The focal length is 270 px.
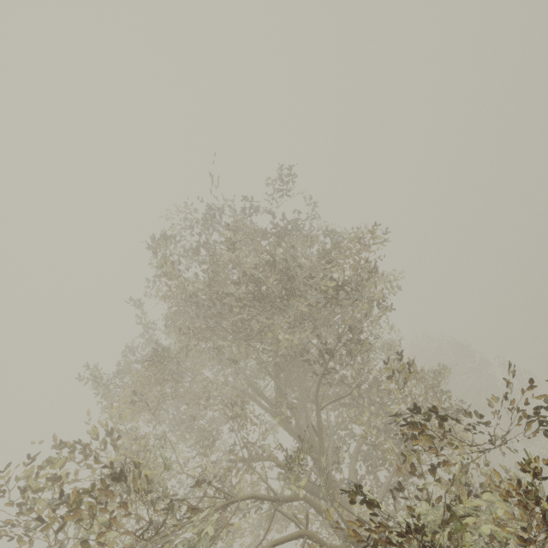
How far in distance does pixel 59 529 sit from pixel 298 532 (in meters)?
3.88

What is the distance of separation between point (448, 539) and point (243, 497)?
343cm

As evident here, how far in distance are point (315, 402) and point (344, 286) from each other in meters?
3.22

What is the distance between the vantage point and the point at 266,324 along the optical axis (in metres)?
6.61

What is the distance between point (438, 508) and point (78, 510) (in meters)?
5.02

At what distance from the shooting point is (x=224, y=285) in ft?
26.1

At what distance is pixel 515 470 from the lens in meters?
24.8

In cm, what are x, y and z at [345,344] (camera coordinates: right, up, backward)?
(154, -152, -589)

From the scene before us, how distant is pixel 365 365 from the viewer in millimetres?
5750

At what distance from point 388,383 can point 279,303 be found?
222 inches

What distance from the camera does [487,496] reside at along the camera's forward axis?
349 centimetres

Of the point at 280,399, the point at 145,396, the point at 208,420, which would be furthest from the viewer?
the point at 208,420

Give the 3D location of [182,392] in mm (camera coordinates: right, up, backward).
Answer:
(-3016, -3922, -9062)

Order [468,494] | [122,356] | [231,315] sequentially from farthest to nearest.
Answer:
1. [122,356]
2. [231,315]
3. [468,494]

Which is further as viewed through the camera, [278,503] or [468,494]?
[278,503]

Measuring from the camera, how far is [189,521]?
14.8ft

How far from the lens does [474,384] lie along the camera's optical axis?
2666cm

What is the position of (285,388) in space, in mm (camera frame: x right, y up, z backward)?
(355, -3507, -8406)

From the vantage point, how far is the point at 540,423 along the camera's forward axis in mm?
3678

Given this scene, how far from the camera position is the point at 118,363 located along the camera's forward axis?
888 cm

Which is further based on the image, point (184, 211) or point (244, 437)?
point (184, 211)

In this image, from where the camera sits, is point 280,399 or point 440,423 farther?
point 280,399

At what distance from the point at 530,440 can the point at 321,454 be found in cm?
2539
